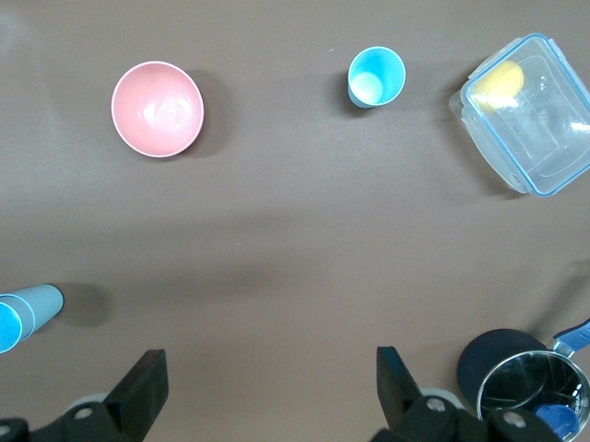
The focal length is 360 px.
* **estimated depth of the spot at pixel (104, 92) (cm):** 56
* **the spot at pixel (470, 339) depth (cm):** 61
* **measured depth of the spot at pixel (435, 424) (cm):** 10
